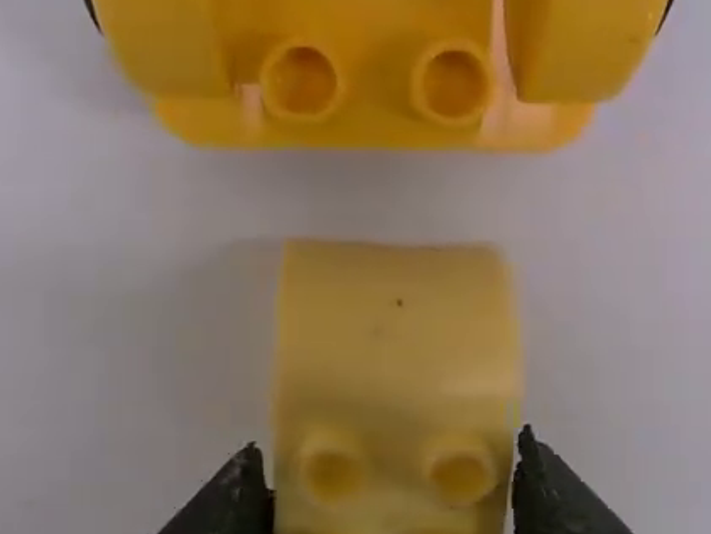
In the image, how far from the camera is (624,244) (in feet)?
0.326

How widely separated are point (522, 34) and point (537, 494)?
0.053 meters

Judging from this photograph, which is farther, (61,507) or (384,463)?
(61,507)

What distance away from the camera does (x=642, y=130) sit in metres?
0.094

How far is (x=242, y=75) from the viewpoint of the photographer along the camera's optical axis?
0.071 metres

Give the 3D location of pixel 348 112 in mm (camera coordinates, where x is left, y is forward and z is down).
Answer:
(1, 73, -17)

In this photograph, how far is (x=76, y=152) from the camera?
0.095m

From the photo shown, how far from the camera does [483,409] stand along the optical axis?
0.265ft

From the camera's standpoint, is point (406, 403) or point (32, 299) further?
point (32, 299)

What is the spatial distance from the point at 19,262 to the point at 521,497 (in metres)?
0.080

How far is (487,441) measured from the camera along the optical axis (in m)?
0.082

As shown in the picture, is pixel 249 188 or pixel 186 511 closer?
pixel 186 511

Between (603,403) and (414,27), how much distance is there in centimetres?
7.1

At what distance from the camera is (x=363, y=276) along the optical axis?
8.9cm

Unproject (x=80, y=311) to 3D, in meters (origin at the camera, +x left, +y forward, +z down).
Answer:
(0.042, 0.102, 0.007)

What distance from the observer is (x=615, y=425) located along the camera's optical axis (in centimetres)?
10.9

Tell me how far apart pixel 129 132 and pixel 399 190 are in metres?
0.039

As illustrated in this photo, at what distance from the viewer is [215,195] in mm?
97

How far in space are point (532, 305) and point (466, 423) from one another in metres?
0.028

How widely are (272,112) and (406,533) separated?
0.056 meters

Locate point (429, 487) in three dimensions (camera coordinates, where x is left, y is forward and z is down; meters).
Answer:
(-0.009, 0.083, 0.027)
